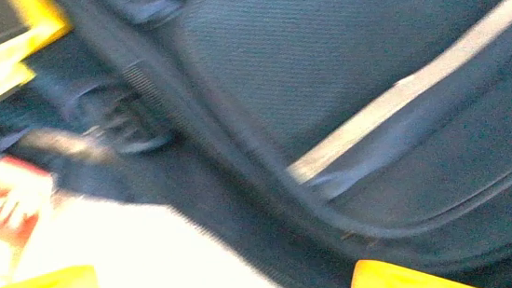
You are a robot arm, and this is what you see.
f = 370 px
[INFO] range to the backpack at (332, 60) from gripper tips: 4 inches
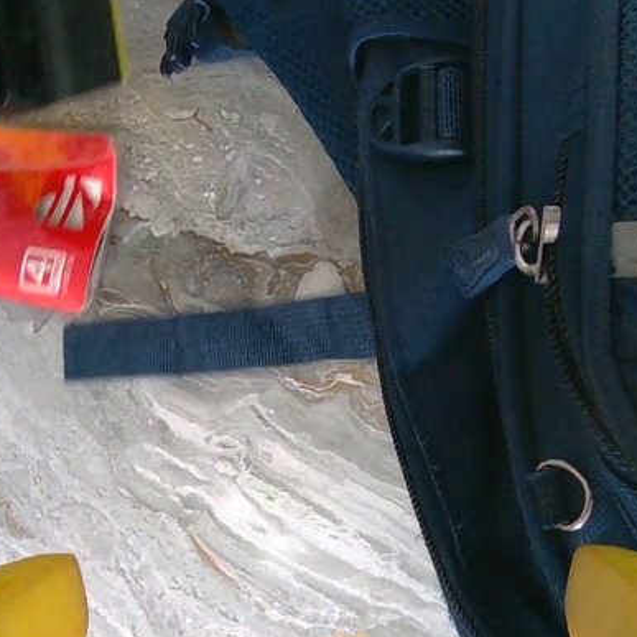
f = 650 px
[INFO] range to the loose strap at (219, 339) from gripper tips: 7 inches
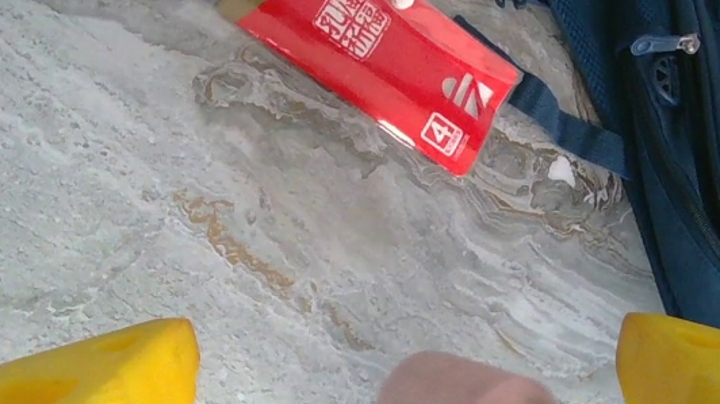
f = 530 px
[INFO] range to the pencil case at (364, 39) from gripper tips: 9 inches
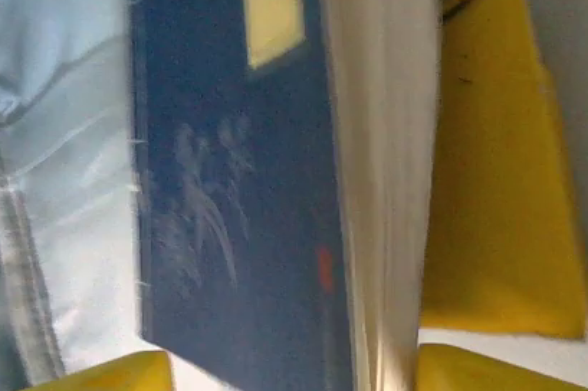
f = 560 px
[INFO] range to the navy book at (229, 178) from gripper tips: 2 inches
